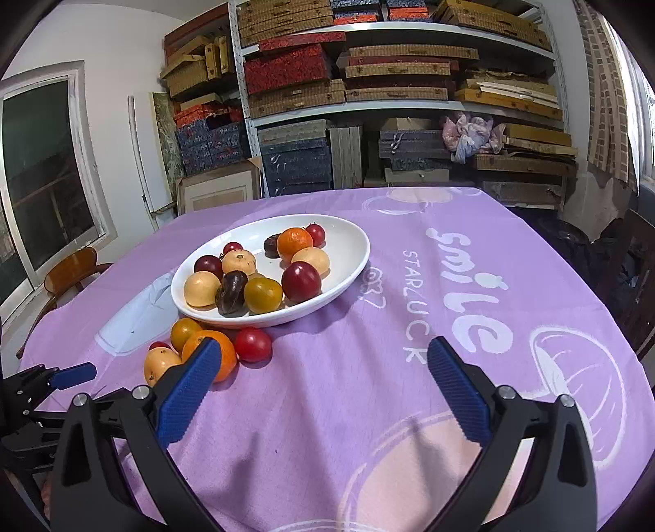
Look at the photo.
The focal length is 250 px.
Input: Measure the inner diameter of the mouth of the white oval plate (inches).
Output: Roughly 9.8 in
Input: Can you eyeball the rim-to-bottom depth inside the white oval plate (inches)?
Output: Roughly 1.2 in
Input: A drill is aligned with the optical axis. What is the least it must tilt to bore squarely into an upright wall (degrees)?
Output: Roughly 31 deg
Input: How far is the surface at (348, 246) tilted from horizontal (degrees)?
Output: Roughly 35 deg
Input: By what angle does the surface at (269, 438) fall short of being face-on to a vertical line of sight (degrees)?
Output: Roughly 0 deg
